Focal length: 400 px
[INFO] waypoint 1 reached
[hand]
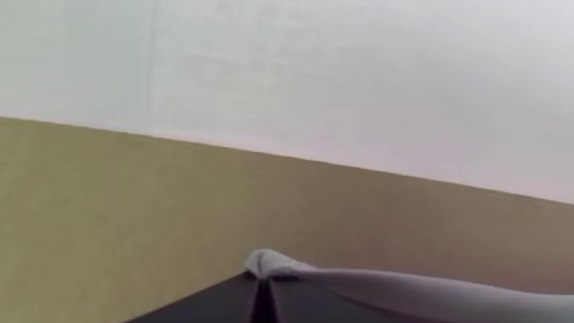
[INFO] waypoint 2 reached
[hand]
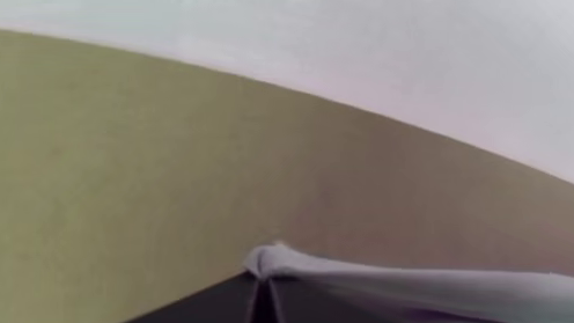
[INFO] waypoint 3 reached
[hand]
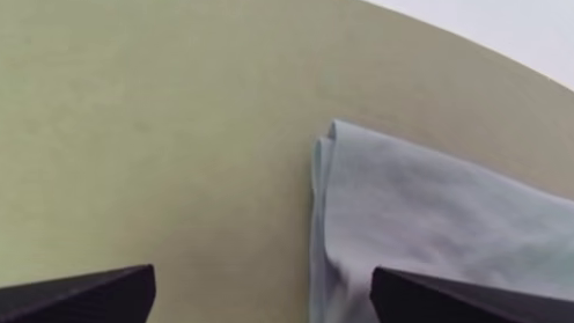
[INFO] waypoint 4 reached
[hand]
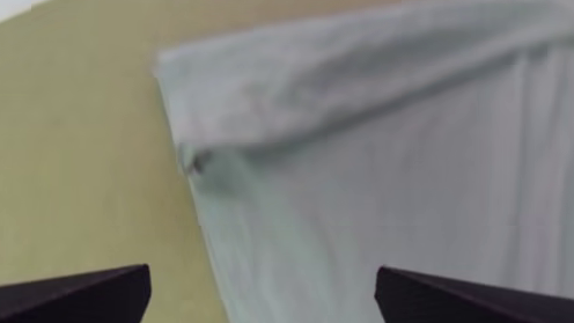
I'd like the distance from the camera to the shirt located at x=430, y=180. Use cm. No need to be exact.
27 cm.
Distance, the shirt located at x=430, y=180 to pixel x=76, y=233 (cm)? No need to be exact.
25 cm.
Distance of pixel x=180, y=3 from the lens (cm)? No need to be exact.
36 cm.
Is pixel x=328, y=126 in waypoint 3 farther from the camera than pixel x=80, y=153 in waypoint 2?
Yes.
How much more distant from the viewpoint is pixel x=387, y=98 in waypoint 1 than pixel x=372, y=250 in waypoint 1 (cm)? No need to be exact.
5 cm.
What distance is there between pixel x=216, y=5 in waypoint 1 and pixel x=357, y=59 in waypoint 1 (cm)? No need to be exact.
11 cm.
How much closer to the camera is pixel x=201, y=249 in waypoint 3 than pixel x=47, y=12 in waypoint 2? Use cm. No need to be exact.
4 cm.
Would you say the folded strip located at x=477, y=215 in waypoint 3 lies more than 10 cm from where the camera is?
Yes.
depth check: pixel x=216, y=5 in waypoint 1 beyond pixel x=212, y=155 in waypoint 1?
No.
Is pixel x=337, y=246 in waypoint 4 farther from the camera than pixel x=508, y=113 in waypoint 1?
No.
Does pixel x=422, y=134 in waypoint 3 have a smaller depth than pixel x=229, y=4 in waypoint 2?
No.
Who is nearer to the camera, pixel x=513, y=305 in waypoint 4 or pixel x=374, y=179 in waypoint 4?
Pixel x=513, y=305 in waypoint 4.
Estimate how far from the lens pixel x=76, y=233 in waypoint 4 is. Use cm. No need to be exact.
25 cm.
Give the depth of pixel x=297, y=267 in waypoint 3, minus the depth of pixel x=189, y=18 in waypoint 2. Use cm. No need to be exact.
-5 cm.
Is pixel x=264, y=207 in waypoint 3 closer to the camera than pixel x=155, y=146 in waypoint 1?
Yes.
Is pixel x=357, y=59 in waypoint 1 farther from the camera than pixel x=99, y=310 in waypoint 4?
Yes.
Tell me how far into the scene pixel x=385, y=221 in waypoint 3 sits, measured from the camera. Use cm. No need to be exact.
20 cm.
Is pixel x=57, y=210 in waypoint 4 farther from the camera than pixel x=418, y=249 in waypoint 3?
Yes.
